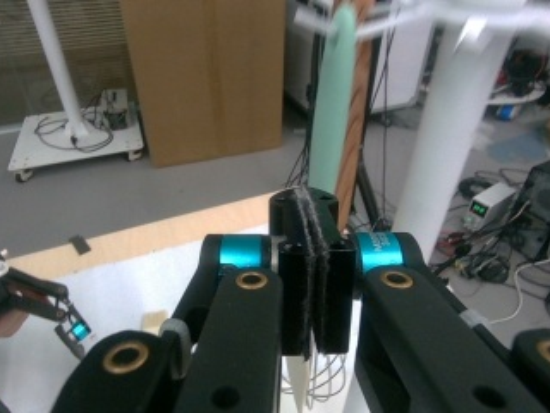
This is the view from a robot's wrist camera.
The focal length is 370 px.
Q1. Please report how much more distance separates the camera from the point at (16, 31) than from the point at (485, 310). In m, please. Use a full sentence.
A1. The offset in depth of the point at (16, 31) relative to the point at (485, 310) is 0.70 m.

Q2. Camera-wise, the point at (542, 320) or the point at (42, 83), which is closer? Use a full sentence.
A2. Between the point at (542, 320) and the point at (42, 83), the one closer to the camera is the point at (542, 320).

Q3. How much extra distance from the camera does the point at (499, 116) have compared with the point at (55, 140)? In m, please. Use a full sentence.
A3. The range offset of the point at (499, 116) beyond the point at (55, 140) is 0.52 m.

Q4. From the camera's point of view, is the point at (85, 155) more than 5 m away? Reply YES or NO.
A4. NO

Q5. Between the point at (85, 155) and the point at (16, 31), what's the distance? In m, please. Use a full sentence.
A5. From the point at (85, 155) to the point at (16, 31) it is 0.87 m.

